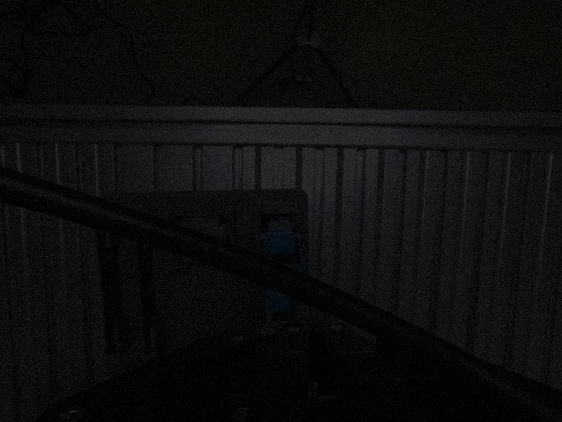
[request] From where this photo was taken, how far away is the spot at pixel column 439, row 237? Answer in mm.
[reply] 344 millimetres
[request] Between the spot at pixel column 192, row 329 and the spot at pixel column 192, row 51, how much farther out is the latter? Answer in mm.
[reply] 812 millimetres
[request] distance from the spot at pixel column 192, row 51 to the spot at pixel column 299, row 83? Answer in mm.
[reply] 388 millimetres
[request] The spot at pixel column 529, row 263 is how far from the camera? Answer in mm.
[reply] 342 millimetres
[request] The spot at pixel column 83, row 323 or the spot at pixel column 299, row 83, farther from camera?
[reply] the spot at pixel column 299, row 83
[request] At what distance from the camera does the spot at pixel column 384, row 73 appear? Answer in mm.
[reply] 1165 millimetres
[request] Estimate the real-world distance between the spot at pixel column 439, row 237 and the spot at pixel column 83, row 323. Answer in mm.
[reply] 377 millimetres
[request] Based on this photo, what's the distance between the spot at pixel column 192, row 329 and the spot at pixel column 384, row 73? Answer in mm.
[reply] 1103 millimetres
